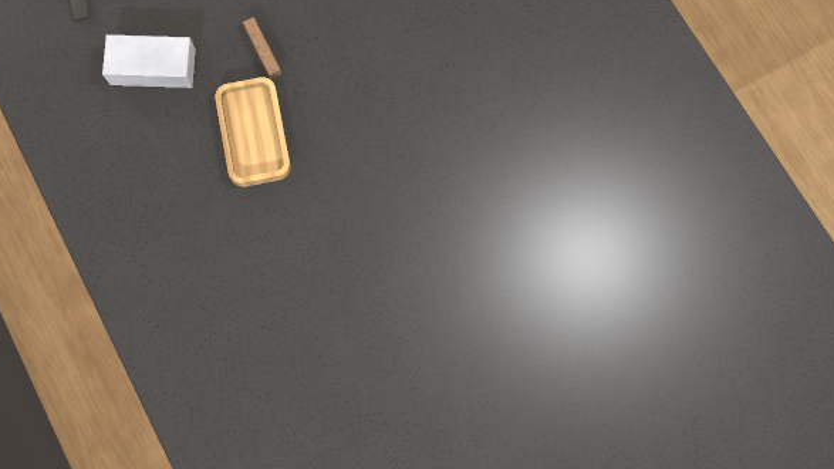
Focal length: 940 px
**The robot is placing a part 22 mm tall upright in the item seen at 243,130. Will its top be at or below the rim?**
no

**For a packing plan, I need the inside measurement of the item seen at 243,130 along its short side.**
44 mm

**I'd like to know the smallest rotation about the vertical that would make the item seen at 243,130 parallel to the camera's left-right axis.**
78 degrees

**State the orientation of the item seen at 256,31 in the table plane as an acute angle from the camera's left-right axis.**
63 degrees

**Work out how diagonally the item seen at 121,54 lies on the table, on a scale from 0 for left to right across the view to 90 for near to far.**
1 degree

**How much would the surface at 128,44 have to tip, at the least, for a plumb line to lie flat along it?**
90 degrees

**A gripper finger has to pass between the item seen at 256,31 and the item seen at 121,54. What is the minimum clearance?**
49 mm

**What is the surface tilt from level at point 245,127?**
0 degrees

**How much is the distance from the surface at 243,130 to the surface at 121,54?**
124 mm

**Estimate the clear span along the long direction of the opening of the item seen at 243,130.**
82 mm

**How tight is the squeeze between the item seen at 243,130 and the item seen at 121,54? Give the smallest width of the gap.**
25 mm

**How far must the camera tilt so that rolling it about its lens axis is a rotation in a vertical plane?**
80 degrees

